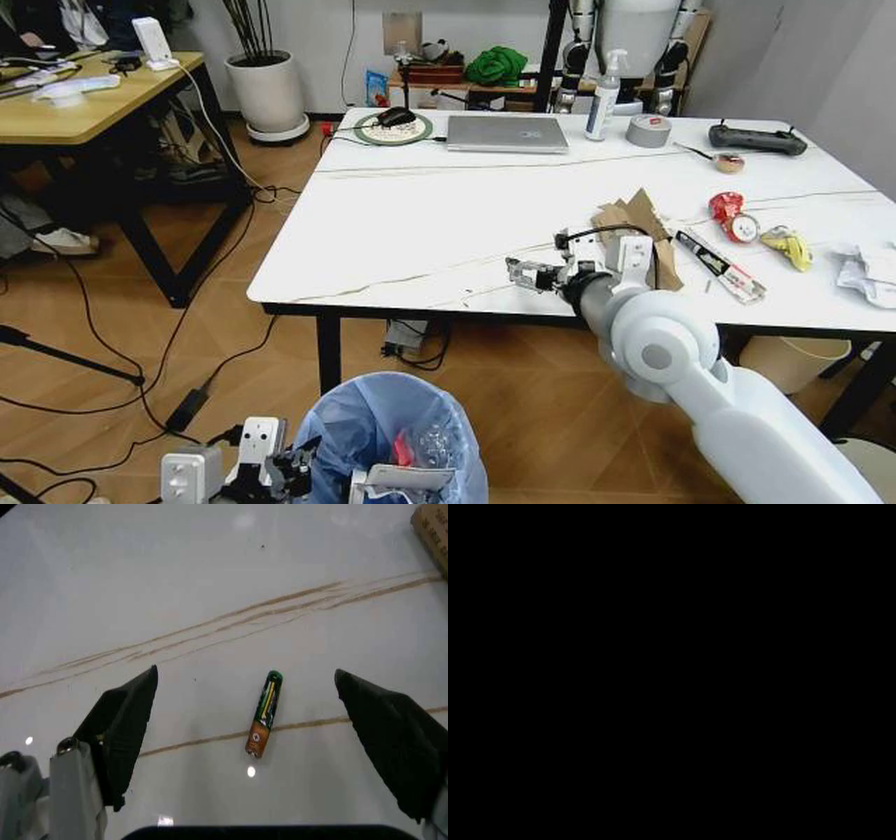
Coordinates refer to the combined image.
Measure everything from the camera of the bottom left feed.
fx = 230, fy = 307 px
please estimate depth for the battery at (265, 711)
Close to 13.6 cm.
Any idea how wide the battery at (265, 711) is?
My estimate is 1.1 cm.
